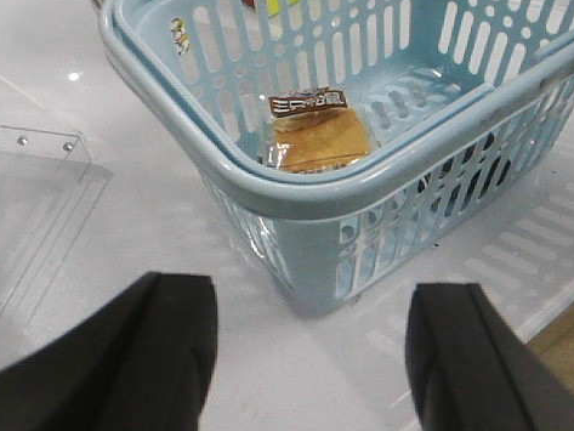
From where the picture was taken, pixel x=396, y=317 is about 43 cm away.
Comparing how far pixel x=327, y=170 and pixel x=329, y=197 are from the camera, the nearer is pixel x=329, y=197.
Measured from the camera, pixel x=18, y=294 is 47 cm away.
In this image, the depth of pixel x=512, y=265 is roughly 44 cm.
Taking depth into account, pixel x=339, y=338 and pixel x=329, y=197 are 19 cm apart.
The camera is separated from pixel x=339, y=338 by 42 cm.
